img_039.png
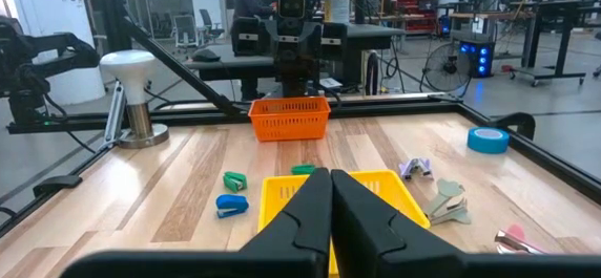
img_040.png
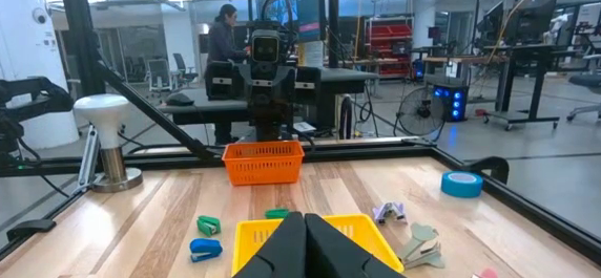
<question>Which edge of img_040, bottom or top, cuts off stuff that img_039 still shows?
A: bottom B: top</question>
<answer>A</answer>
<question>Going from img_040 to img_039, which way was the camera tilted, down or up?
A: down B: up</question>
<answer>A</answer>
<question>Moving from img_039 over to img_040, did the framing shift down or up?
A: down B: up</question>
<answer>B</answer>
